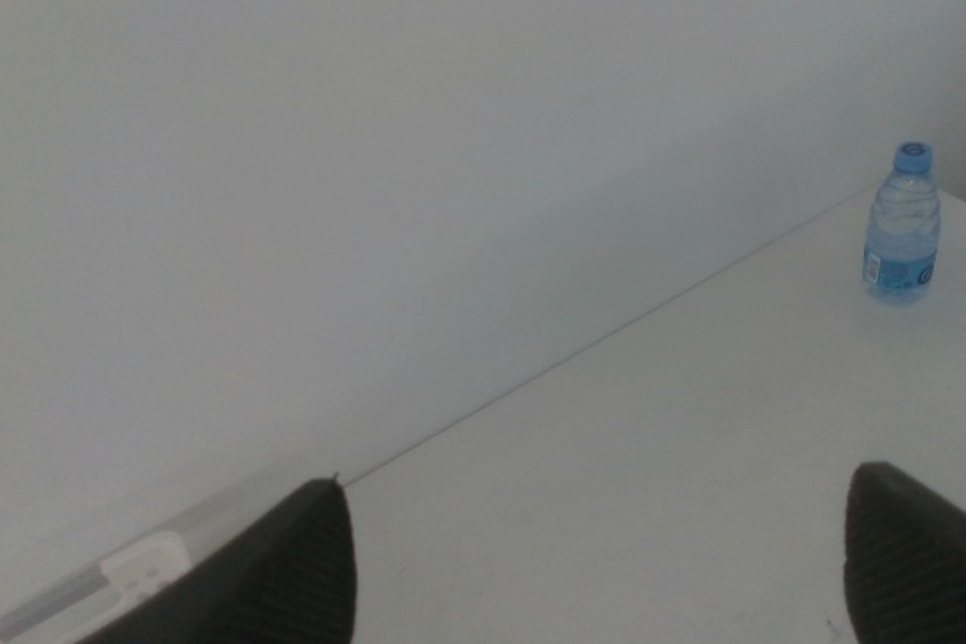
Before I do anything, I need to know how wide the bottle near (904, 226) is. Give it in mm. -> Roughly 64 mm
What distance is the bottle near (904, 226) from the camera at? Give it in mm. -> Roughly 747 mm
